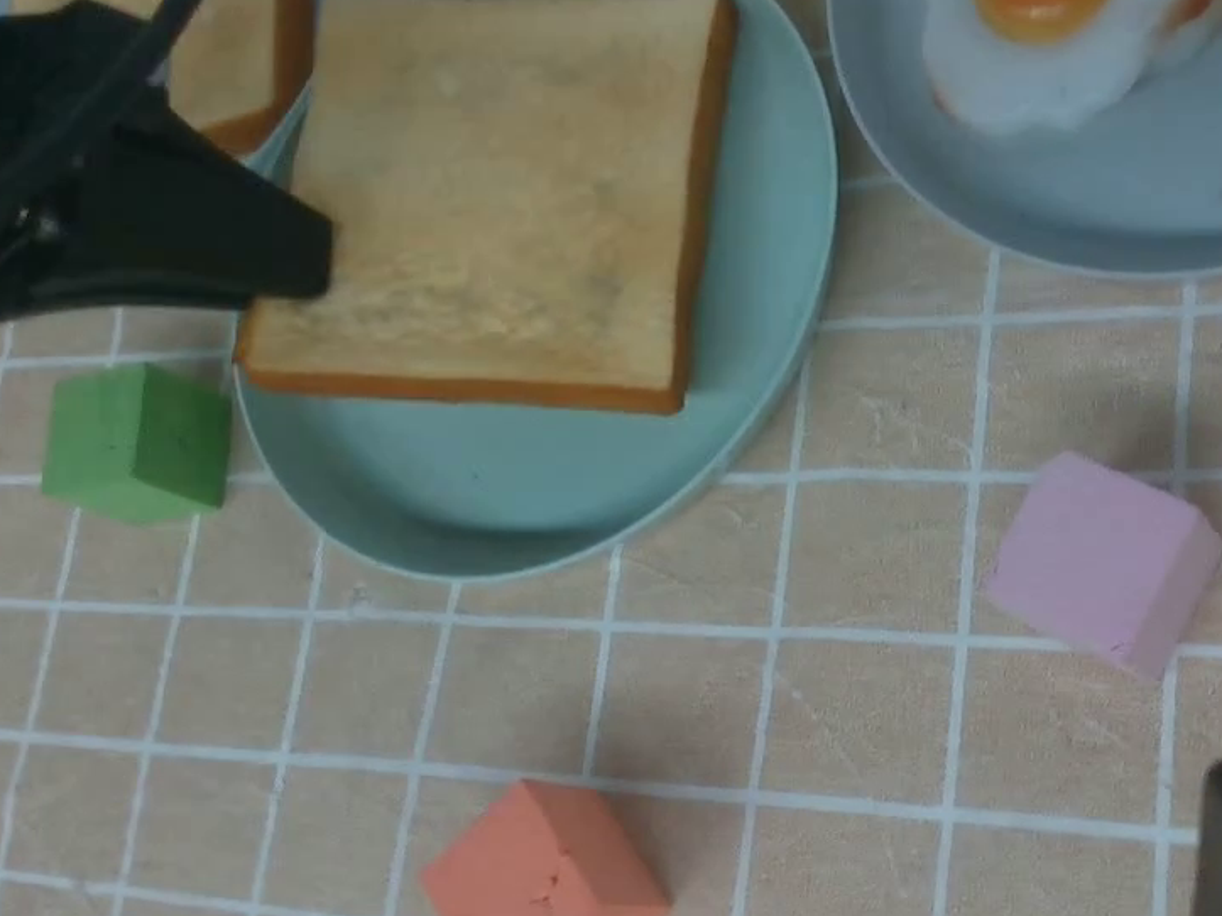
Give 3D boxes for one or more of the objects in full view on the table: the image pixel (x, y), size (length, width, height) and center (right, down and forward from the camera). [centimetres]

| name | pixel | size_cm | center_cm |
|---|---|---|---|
| pink block | [1106, 563] | [3.8, 3.6, 3.4] | [10.7, 2.5, 31.6] |

